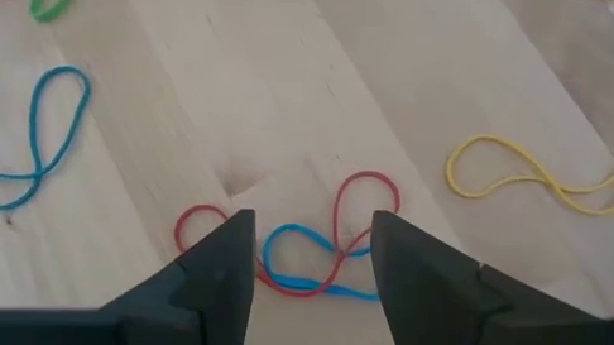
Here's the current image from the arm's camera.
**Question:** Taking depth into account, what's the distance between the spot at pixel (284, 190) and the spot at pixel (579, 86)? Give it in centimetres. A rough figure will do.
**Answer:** roughly 17 cm

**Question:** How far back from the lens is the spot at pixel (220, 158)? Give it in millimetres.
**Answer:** roughly 216 mm

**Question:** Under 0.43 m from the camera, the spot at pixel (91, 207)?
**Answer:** yes

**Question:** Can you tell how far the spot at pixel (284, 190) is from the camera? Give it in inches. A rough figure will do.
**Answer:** roughly 8 in

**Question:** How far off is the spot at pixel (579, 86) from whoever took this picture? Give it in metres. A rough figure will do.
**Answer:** roughly 0.23 m

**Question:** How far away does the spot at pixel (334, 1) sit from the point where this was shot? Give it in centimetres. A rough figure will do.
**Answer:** roughly 23 cm

